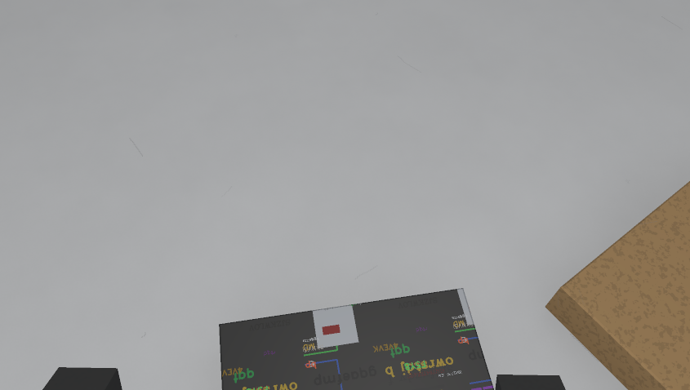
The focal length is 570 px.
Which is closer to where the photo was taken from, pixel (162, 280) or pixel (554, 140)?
pixel (162, 280)
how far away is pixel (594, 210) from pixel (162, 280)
about 9.6 in
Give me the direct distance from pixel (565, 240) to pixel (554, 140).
about 2.8 in
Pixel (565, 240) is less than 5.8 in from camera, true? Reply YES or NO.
NO
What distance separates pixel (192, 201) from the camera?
about 12.9 in
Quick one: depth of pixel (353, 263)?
about 12.1 in
